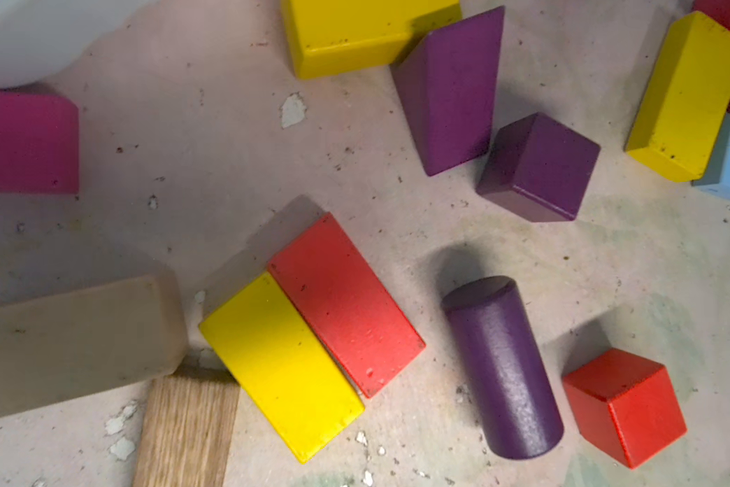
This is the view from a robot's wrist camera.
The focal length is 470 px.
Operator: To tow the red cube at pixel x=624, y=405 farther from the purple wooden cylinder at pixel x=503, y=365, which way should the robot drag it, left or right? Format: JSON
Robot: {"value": "right"}
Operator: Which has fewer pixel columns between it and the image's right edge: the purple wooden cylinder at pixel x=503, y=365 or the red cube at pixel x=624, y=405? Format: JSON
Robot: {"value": "the red cube"}
